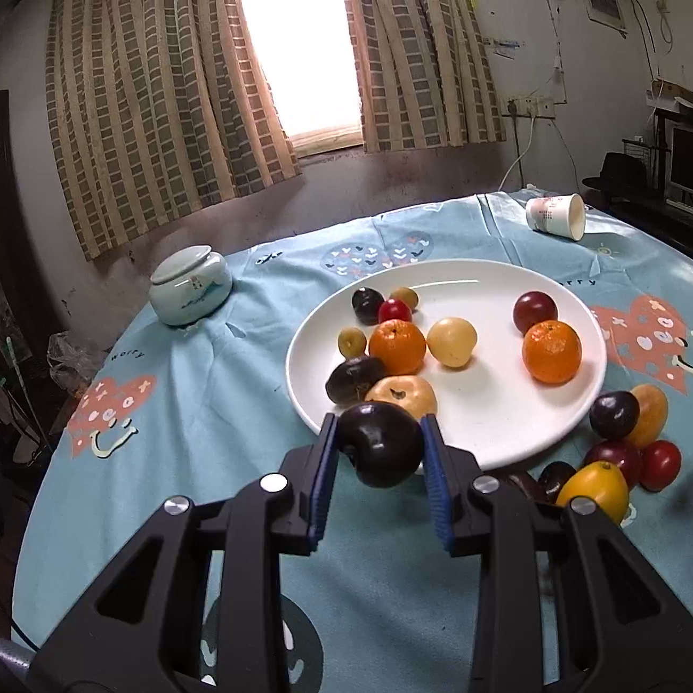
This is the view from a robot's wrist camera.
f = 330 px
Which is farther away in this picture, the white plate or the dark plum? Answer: The white plate
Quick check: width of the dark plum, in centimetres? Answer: Approximately 2.7 centimeters
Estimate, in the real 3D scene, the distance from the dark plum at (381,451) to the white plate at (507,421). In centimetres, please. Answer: Approximately 13.3 centimeters
